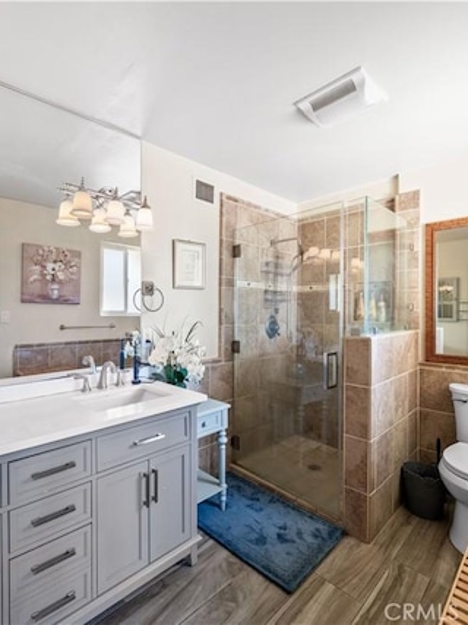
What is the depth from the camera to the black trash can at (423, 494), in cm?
218.2
